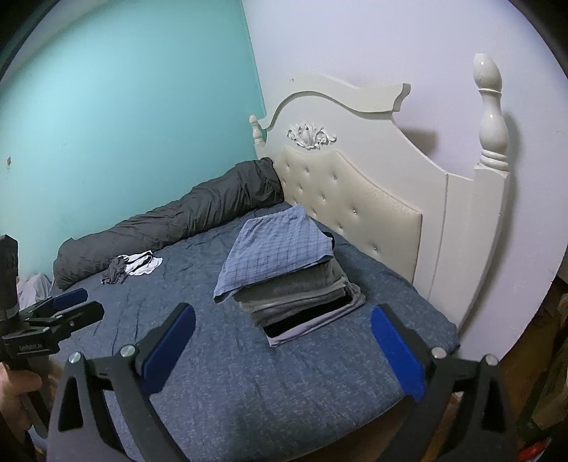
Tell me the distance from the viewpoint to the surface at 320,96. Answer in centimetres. 55.6
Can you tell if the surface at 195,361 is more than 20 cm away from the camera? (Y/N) Y
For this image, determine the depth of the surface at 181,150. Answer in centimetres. 113.0
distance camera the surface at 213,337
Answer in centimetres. 53.8
